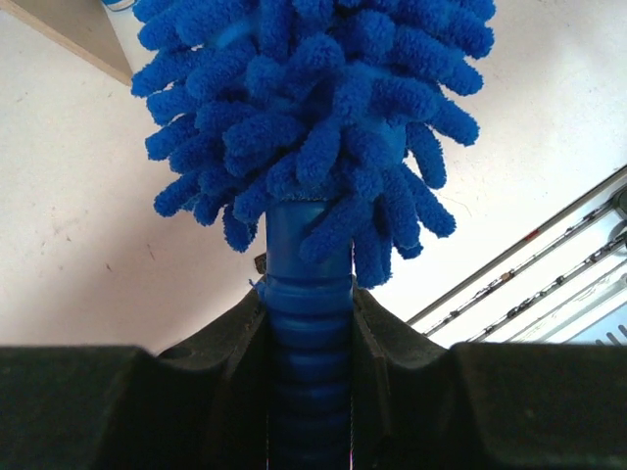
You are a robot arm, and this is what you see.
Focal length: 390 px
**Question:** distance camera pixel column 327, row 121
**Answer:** 92 mm, roughly.

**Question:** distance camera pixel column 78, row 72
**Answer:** 444 mm, roughly.

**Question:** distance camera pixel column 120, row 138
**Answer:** 432 mm, roughly.

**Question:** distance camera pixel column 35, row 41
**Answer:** 456 mm, roughly.

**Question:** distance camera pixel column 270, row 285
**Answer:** 108 mm, roughly.

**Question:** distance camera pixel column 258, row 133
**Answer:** 89 mm, roughly.

